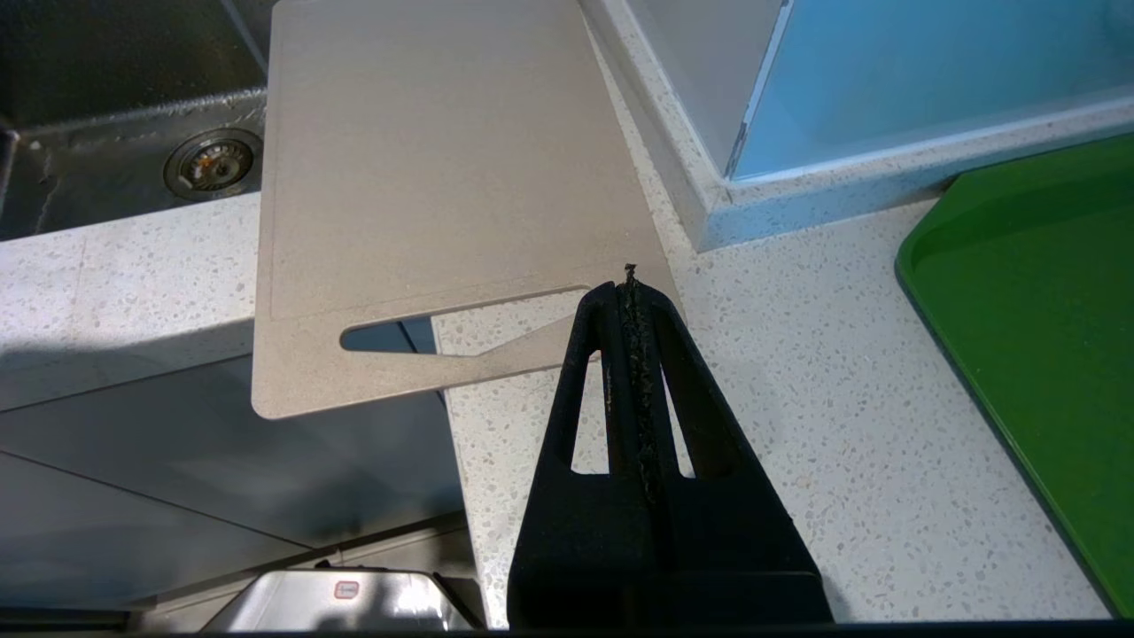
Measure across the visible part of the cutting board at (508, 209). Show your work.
Real size ≈ 24.9 cm
Edge pixels: (261, 209), (648, 209)
Apparent size = 648 - 261 = 387 px
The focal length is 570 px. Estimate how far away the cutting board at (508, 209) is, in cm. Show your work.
Distance = focal length · real size / apparent size = 570 · 24.9 / 387 = 36.7 cm
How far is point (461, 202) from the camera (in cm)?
36.8
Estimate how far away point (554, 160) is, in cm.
38.0
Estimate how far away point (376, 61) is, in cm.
42.6
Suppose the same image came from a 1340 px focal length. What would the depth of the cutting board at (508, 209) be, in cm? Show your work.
Distance = focal length · real size / apparent size = 1340 · 24.9 / 387 = 86.2 cm
